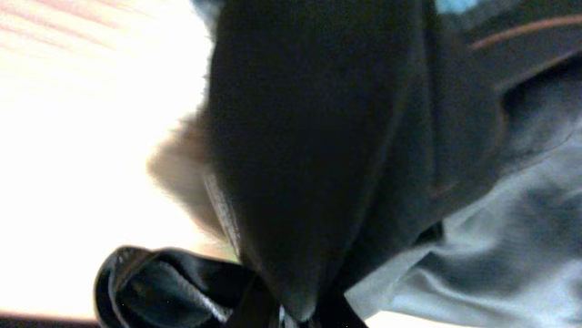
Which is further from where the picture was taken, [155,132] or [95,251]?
[95,251]

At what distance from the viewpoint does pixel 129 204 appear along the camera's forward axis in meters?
0.143

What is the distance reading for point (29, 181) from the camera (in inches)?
5.21

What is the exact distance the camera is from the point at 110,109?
0.107 meters

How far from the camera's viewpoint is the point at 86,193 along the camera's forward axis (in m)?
0.138

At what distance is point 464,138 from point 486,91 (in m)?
0.020

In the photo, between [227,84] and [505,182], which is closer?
[227,84]

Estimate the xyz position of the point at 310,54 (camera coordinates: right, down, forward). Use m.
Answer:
(0.005, -0.032, 0.085)

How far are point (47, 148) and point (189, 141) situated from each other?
60mm

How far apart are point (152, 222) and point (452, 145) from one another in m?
0.146

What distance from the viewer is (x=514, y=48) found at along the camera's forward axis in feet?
0.300

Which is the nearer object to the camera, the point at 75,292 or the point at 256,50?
the point at 256,50

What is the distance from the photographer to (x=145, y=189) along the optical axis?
0.136 m

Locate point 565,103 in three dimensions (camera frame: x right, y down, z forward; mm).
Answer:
(96, -22, 103)

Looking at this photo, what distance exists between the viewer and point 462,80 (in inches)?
3.83

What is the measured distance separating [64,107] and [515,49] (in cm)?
15.4

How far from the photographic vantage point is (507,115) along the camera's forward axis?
0.354ft

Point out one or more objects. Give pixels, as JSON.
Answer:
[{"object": "black fabric", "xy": [318, 137]}]
